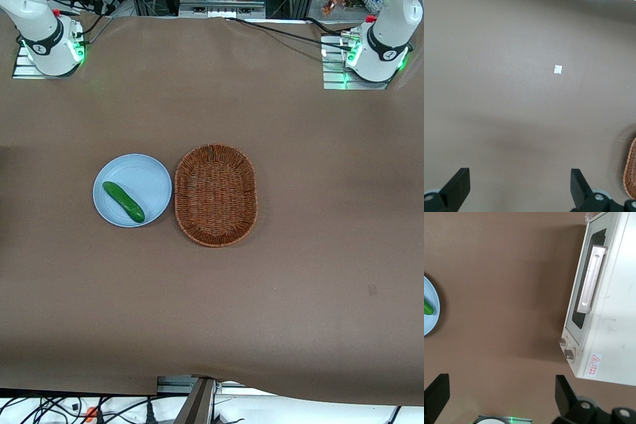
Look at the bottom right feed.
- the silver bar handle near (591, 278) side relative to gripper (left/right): right
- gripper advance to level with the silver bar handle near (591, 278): 212 millimetres
